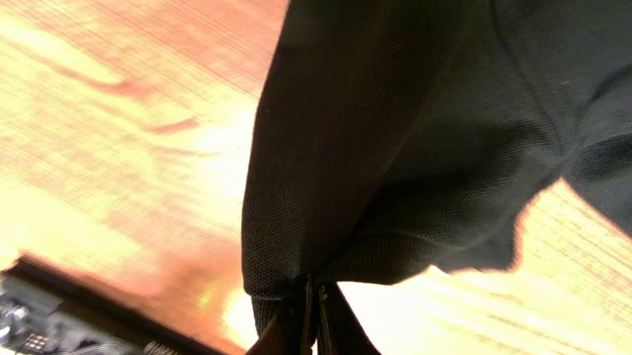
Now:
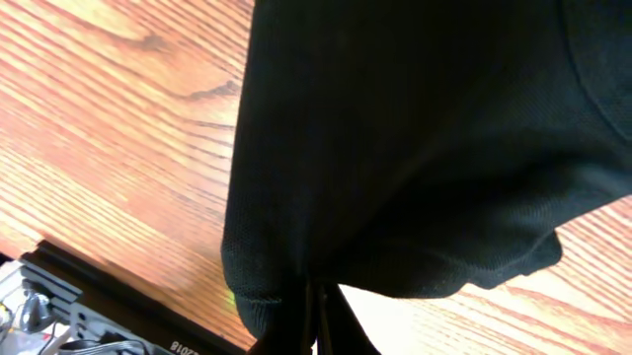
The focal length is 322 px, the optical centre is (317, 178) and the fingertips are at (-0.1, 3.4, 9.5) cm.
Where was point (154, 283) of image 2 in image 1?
[128, 292]
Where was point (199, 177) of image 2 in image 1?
[170, 193]
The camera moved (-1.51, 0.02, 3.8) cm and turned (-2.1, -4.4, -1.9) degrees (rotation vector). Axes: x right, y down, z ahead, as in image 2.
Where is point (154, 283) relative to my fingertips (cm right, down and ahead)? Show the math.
Match in image 1: (128, 292)
Lens distortion: small
With the camera's turn undone = (128, 292) rotated by (2.1, 4.4, 1.9) degrees = (159, 269)
Disparity in y = 269 - 283 = -14 px
Pixels from centre = 269 - 178 = 91 px
Depth = (focal length · move down - pixels from centre · move ahead) / disparity = (322 · 0.02 - 91 · 3.8) / (-14) = (6.44 - 345.8) / (-14) = -339.36 / (-14) = 24.2 cm
Right of the camera = (x - centre x) · depth / focal length = (154 - 317) · 24.2 / 322 = -12.3 cm
Down from the camera = (y - centre y) · depth / focal length = (283 - 178) · 24.2 / 322 = 7.9 cm
Offset = (right, down, depth) - fingertips = (-12.3, 7.9, 24.2) - (-0.1, 3.4, 9.5) = (-12.2, 4.5, 14.7) cm
Between the fingers? no
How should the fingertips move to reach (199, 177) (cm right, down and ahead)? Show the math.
Match in image 1: (170, 193)
Lens distortion: small
With the camera's turn undone = (170, 193) rotated by (2.1, 4.4, 1.9) degrees = (199, 177)
Disparity in x = 199 - 199 = 0 px, too small to triangulate
Estimated depth ≈ 17.3 cm
Right of the camera = (x - centre x) · depth / focal length = (199 - 317) · 17.3 / 322 = -6.3 cm
Down from the camera = (y - centre y) · depth / focal length = (177 - 178) · 17.3 / 322 = -0.1 cm
Offset = (right, down, depth) - fingertips = (-6.3, -0.1, 17.3) - (-0.1, 3.4, 9.5) = (-6.2, -3.5, 7.8) cm
Between the fingers? no
